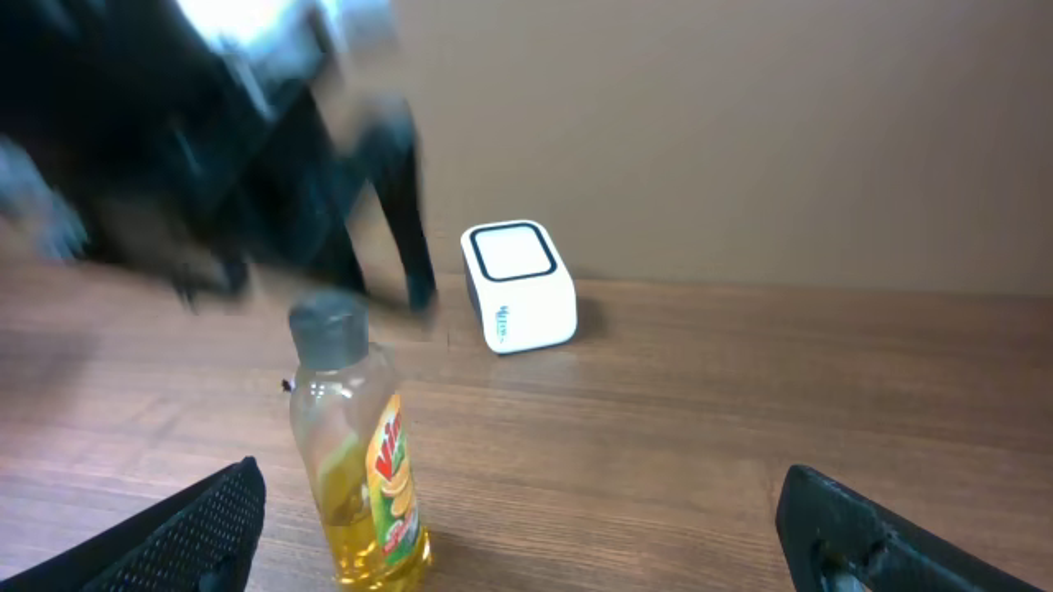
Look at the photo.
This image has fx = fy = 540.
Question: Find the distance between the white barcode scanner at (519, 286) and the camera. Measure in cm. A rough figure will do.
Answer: About 48 cm.

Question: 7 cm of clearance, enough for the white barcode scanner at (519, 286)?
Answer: No.

